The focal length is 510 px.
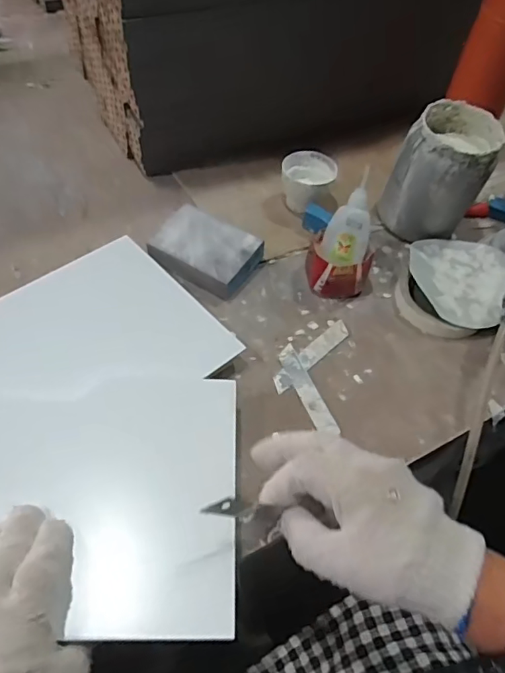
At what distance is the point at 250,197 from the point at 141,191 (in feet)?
0.42

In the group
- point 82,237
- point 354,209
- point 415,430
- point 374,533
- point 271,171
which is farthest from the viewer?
point 271,171

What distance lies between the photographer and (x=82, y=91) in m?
0.71

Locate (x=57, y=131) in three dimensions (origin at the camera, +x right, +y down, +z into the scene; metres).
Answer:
(-0.250, -0.263, 0.657)

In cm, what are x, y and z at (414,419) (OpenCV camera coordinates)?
(14.1, 7.2, 44.4)

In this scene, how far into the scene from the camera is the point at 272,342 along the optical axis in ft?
1.58

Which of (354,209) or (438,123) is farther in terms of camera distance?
(438,123)

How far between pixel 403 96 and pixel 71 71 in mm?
472

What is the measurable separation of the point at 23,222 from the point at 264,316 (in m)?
0.28

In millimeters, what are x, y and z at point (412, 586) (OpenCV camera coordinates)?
(89, 138, 283)

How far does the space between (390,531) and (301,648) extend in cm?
21.3

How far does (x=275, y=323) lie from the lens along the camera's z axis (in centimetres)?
49.7

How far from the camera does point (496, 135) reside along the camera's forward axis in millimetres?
526

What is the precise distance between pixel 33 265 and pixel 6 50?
0.45 metres

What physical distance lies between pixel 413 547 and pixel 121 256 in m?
0.34

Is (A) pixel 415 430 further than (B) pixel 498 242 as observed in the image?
No

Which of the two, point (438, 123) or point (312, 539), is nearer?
point (312, 539)

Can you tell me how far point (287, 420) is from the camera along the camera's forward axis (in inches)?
17.02

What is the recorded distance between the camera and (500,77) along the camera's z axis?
1.902ft

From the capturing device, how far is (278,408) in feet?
1.44

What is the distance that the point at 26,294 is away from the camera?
44.9 centimetres

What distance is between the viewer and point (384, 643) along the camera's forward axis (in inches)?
15.57

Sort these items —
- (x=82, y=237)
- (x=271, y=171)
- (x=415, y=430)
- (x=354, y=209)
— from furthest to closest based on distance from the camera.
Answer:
1. (x=271, y=171)
2. (x=82, y=237)
3. (x=354, y=209)
4. (x=415, y=430)
